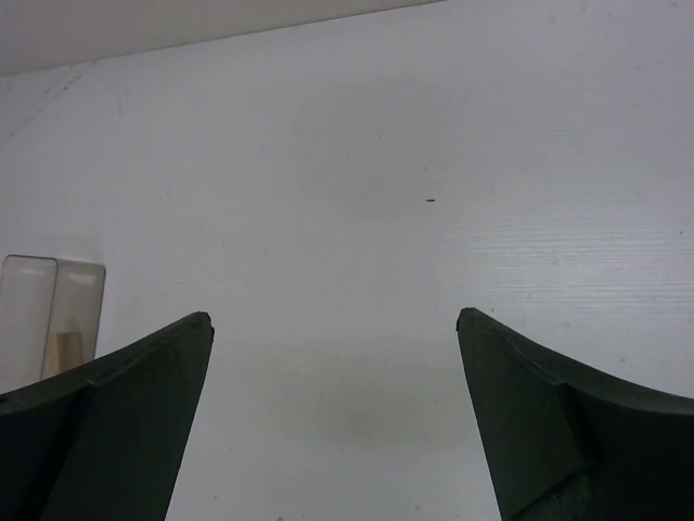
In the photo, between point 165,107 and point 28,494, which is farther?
point 165,107

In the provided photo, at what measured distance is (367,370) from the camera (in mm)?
380

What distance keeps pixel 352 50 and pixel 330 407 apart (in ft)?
1.12

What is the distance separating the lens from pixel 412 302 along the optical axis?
14.79 inches

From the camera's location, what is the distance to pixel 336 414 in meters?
0.38

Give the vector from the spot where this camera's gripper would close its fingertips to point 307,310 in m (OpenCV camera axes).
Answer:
(-0.034, 0.025, 0.254)

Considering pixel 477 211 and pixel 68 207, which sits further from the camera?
pixel 68 207

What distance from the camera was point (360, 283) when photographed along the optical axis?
0.39 metres

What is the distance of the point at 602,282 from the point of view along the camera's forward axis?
33.4 cm

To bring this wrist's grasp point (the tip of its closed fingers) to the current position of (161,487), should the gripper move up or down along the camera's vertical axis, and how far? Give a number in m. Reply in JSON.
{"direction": "down", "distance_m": 0.038}

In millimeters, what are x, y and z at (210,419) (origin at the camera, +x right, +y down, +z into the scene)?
(-136, 153, 420)

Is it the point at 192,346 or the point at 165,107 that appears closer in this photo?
the point at 192,346

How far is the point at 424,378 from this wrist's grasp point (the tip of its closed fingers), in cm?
24.1

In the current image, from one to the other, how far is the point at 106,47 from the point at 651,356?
0.63 m

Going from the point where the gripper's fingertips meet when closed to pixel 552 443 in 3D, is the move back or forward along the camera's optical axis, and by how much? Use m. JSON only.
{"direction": "back", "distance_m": 0.068}

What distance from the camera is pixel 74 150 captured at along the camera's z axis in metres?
0.51

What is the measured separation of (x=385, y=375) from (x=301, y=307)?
99mm

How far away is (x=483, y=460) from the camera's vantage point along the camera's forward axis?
1.130 feet

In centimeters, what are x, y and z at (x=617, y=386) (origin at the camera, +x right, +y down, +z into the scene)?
(5.1, 2.3, 8.0)

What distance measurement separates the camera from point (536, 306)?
1.135 feet

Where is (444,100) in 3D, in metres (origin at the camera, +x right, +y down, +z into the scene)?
(0.086, -0.148, 0.387)

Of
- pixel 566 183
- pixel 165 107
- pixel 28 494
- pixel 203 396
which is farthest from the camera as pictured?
pixel 165 107

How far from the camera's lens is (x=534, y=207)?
0.35m

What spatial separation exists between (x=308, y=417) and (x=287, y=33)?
0.39 m

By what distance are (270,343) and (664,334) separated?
12.83 inches

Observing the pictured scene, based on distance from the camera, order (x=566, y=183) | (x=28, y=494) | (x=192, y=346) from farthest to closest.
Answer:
(x=566, y=183), (x=192, y=346), (x=28, y=494)

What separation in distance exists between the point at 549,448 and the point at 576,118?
34.7 centimetres
